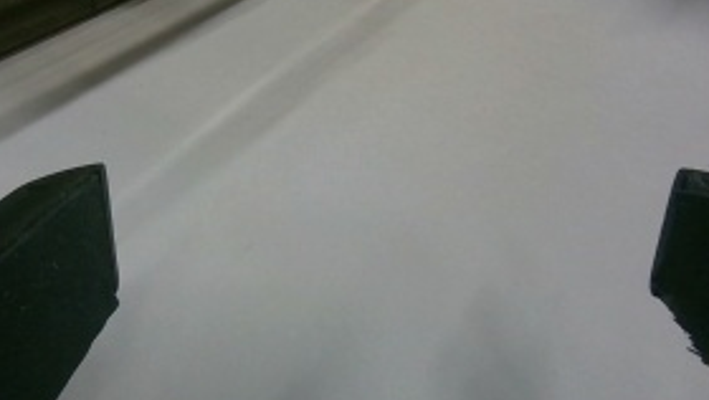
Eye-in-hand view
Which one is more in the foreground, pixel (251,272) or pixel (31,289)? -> pixel (31,289)
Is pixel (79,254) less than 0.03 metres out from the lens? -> No
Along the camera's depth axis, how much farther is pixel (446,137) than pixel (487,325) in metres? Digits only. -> 0.056
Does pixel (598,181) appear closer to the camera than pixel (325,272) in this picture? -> No
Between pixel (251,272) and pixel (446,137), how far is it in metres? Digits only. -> 0.097
